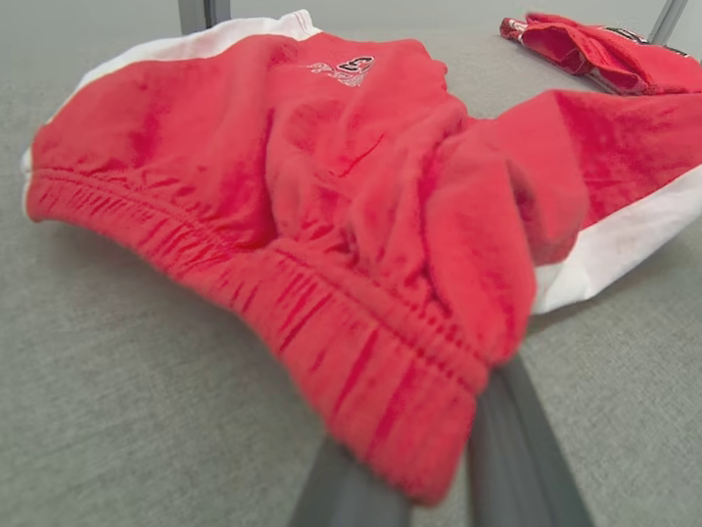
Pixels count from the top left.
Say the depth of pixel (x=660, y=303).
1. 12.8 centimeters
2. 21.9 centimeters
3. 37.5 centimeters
2. 21.9 centimeters
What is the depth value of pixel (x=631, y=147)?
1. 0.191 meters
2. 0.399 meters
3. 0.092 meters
1. 0.191 meters
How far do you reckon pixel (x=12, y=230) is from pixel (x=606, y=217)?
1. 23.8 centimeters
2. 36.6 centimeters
1. 23.8 centimeters
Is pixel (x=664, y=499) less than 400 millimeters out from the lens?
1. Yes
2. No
1. Yes
